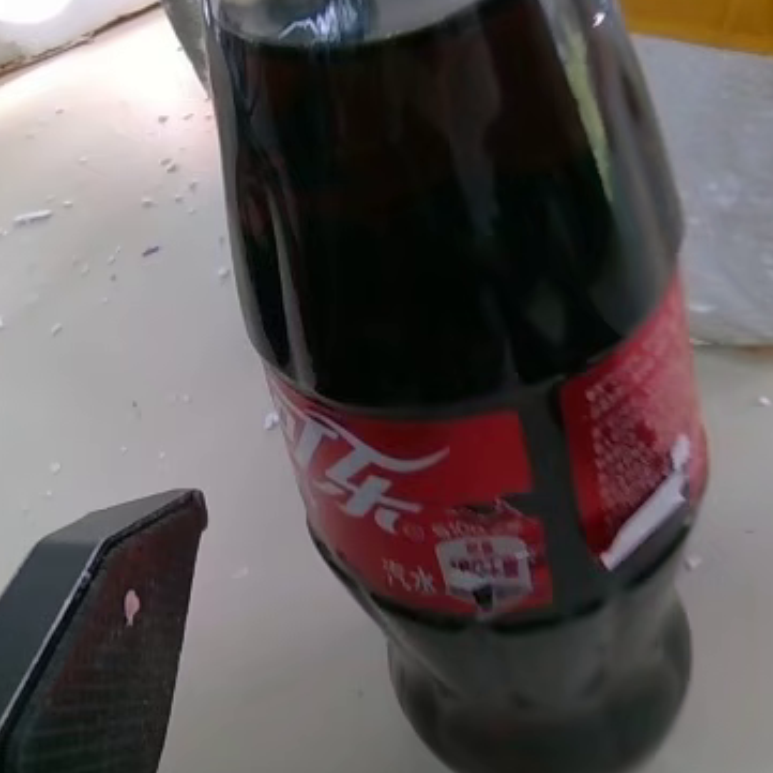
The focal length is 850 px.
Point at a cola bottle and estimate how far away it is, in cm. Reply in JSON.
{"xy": [455, 213], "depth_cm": 7.9}
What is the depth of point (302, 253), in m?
0.084
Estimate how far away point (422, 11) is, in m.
0.071
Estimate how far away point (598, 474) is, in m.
0.094
